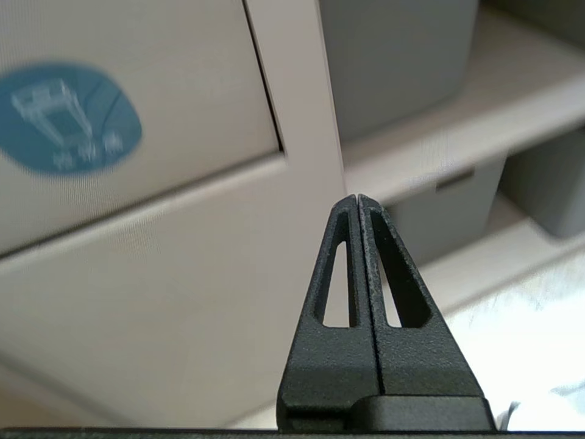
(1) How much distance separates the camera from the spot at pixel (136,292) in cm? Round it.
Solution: 45cm
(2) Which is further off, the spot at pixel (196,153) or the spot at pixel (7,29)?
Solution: the spot at pixel (196,153)
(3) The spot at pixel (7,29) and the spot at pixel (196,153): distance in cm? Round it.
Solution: 16cm
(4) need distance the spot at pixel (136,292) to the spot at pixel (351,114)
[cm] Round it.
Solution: 35cm
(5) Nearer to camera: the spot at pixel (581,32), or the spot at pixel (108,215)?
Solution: the spot at pixel (108,215)
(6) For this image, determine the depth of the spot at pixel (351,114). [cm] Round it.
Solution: 54cm
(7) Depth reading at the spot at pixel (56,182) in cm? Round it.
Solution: 35cm
